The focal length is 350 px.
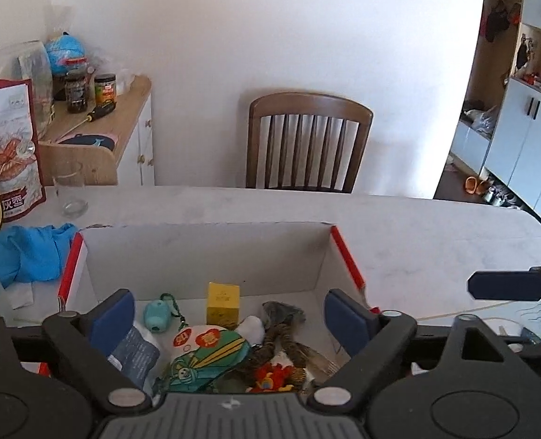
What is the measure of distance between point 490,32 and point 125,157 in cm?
327.8

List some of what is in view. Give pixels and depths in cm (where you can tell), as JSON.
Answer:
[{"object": "grey-blue packet", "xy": [133, 355], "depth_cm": 28.9}, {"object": "red-edged cardboard box", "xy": [208, 259], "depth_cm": 38.0}, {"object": "teal toy", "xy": [159, 315], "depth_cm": 35.7}, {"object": "glass", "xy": [70, 189]}, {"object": "table", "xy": [445, 236], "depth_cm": 59.6}, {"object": "small orange-red toy", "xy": [271, 381], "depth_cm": 27.6}]

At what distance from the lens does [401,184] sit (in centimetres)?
151.7

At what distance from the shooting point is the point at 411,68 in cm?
119.8

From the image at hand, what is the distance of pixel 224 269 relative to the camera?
391mm

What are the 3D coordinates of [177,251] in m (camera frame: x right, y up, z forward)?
(-0.099, -0.035, 0.367)

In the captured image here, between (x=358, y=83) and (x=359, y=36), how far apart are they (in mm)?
177

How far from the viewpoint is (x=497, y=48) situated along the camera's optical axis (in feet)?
7.87

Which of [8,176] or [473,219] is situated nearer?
[8,176]

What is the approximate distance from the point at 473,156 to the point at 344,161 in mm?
2032

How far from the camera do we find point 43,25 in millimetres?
804

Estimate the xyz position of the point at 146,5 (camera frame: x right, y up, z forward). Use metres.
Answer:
(-0.375, 0.680, 0.913)

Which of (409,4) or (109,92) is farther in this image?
(409,4)

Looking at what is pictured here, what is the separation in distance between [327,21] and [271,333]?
3.540ft

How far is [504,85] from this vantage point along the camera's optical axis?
2.18m

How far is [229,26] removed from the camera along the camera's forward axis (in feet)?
3.32

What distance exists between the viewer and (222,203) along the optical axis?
586mm

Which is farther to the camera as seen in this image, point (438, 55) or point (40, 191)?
point (438, 55)
